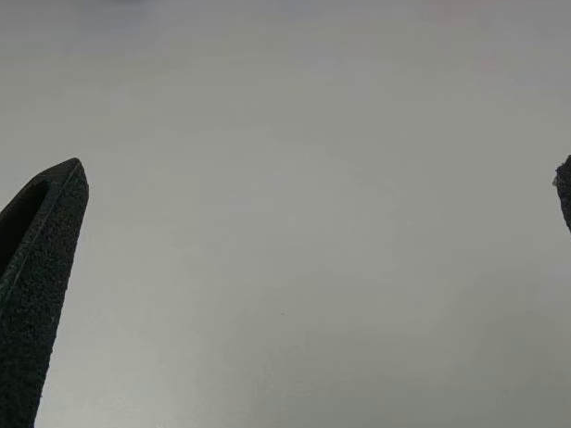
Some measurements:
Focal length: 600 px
1. depth from camera for pixel (417, 44)
(Unit: centimeters)
Somewhere near 41.2 centimetres.
2. which one is more distant pixel (298, 207) or pixel (276, 359)
It's pixel (298, 207).
3. When you look at this photo, can you tell me which of the two, pixel (38, 216) or pixel (259, 91), is positioned farther away from the camera that took it?
That would be pixel (259, 91).
4. In three-dimensional space, how far apart are pixel (298, 207) and pixel (417, 44), in centimeters?
My estimate is 18.1 centimetres.
5. Report the depth value at pixel (32, 145). (Unit: centimeters)
Its depth is about 34.6 centimetres.
6. Has pixel (191, 78) got more than 20 centimetres of space between it and the camera?
yes
